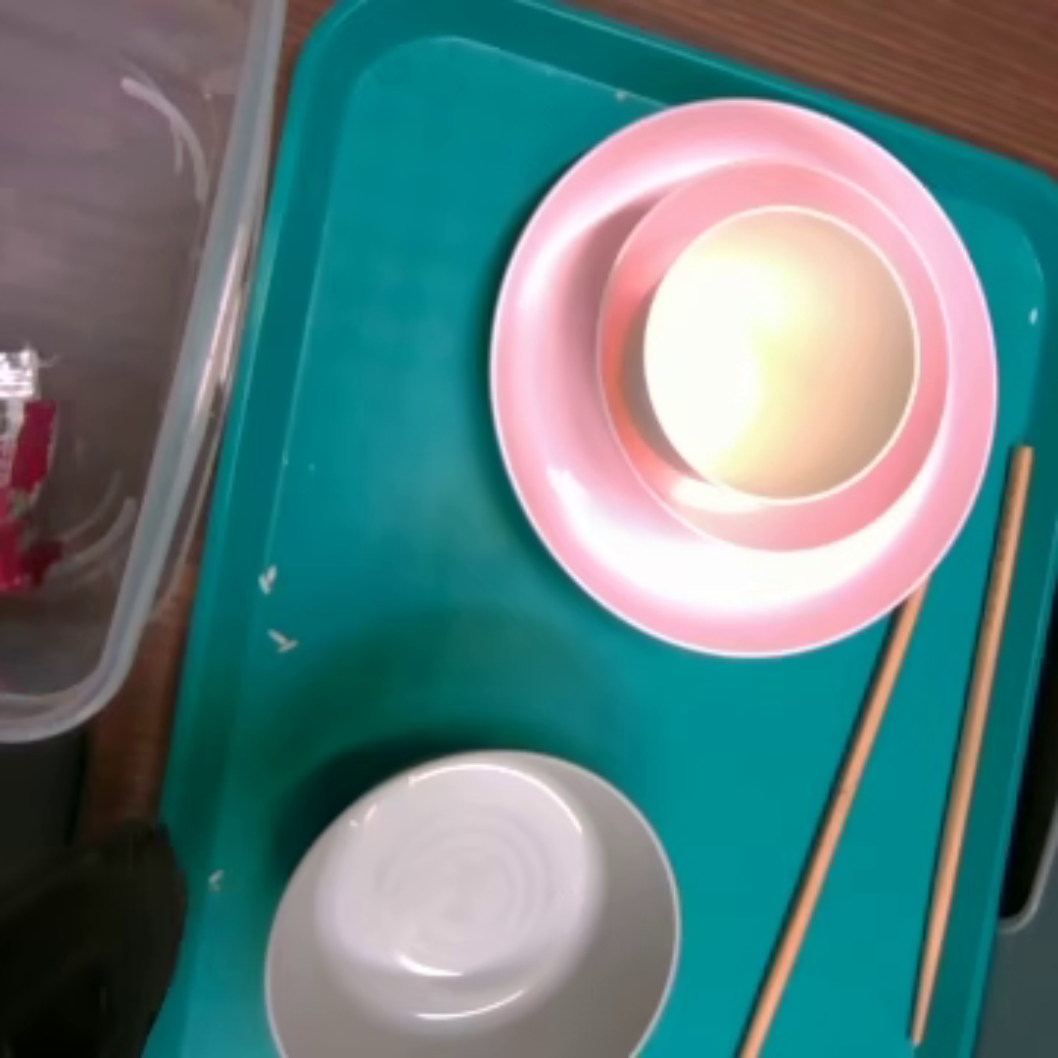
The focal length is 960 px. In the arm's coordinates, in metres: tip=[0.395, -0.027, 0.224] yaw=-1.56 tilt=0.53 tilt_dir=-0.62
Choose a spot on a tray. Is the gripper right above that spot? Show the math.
Tray: at (454, 650)
Where the gripper would land: (415, 609)
Offset right in the picture ≈ 0.013 m
Offset up in the picture ≈ -0.014 m
Picture right, in the arm's axes = (cos(yaw), sin(yaw)) = (cos(-1.56), sin(-1.56)) = (0.011, -1.000)
Picture up, in the arm's axes = (-sin(yaw), cos(yaw)) = (1.000, 0.011)
Move = offset right × picture right + offset up × picture up = 0.013 × (0.011, -1.000) + (-0.014) × (1.000, 0.011) = (-0.014, -0.013) m
Goal = tip + move = (0.395, -0.027) + (-0.014, -0.013) = (0.381, -0.040) m
Distance to move = √((-0.014)² + (-0.013)²) = 0.019 m
Lined up (within 0.02 m)? 0.019 < 0.02, so yes
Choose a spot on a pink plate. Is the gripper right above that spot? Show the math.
Pink plate: at (736, 601)
Where the gripper would land: (415, 609)
Offset right in the picture ≈ 0.109 m
Offset up in the picture ≈ 0.001 m
Picture right, in the arm's axes = (cos(yaw), sin(yaw)) = (cos(-1.56), sin(-1.56)) = (0.011, -1.000)
Picture up, in the arm's axes = (-sin(yaw), cos(yaw)) = (1.000, 0.011)
Move = offset right × picture right + offset up × picture up = 0.109 × (0.011, -1.000) + 0.001 × (1.000, 0.011) = (0.002, -0.109) m
Goal = tip + move = (0.395, -0.027) + (0.002, -0.109) = (0.397, -0.136) m
Distance to move = √(0.002² + (-0.109)²) = 0.109 m
Lined up (within 0.02 m)? 0.109 ≥ 0.02, so no
